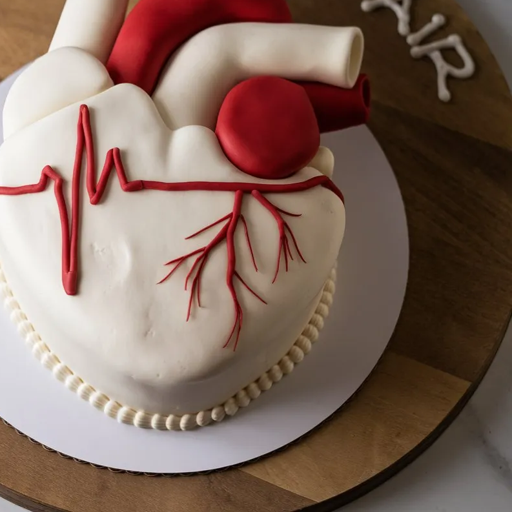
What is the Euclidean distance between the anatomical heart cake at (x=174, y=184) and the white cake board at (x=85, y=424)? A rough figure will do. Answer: That's roughly 5 in.
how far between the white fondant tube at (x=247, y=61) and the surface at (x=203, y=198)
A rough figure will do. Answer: Approximately 3 in.
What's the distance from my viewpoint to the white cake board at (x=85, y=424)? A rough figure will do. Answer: Maybe 26 in.
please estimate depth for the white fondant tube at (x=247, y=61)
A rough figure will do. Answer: Roughly 26 in.
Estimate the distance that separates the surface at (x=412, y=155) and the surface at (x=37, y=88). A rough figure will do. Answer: About 9 in, straight-line.
